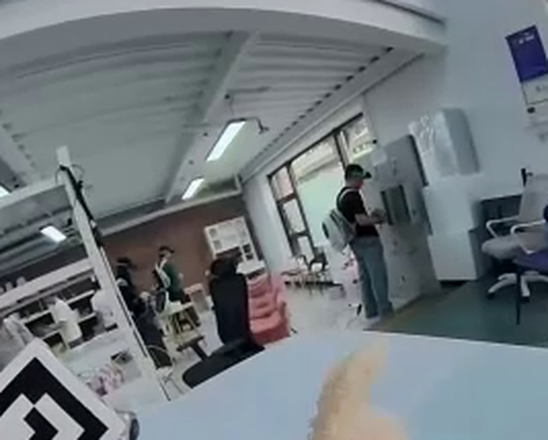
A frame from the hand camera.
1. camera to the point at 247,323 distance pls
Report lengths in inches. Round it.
Estimated at 86 in.
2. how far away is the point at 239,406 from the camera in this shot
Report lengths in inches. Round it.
Maybe 18 in.
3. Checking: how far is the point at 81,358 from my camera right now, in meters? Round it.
It's roughly 1.44 m from the lens.
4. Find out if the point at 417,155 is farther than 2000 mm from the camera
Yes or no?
yes
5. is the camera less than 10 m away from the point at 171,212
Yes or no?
yes
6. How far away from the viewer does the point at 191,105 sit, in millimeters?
3529 mm from the camera.
